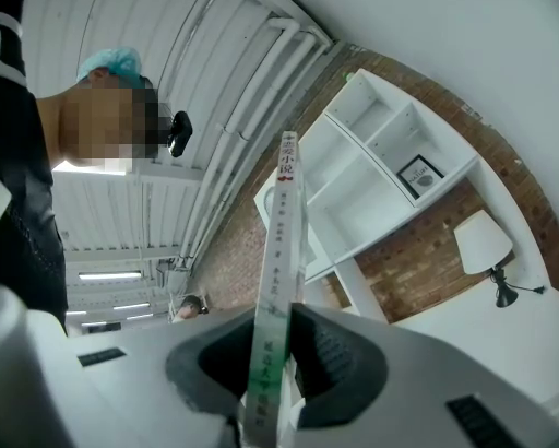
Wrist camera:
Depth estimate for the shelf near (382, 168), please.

0.56 m

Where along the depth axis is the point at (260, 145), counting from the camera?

1.53 m

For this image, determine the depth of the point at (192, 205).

2.28 m

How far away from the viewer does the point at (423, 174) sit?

0.59 m

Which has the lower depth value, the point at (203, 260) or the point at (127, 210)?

the point at (127, 210)

